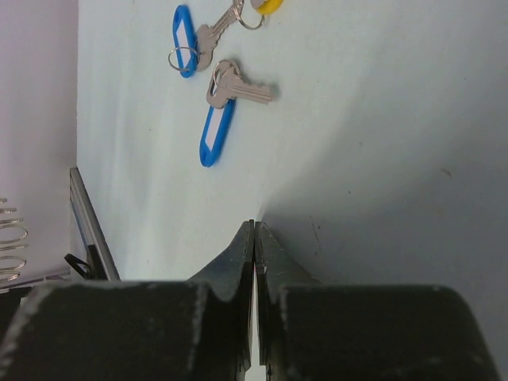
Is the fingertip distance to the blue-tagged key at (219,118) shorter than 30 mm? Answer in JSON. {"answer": false}
